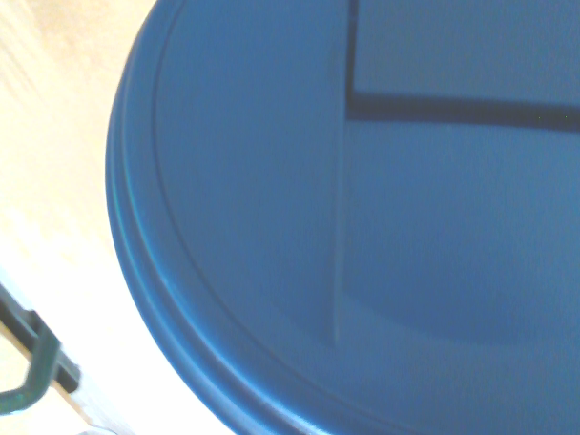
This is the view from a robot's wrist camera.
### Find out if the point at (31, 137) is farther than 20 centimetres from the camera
Yep

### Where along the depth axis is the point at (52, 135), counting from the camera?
It's 33.7 centimetres away.

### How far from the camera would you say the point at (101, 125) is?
About 33.7 centimetres.

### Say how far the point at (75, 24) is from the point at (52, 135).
Best guess: 6.7 centimetres.

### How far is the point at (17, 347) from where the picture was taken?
About 59.1 centimetres from the camera.

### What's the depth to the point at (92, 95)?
The camera is 32.7 centimetres from the point at (92, 95).

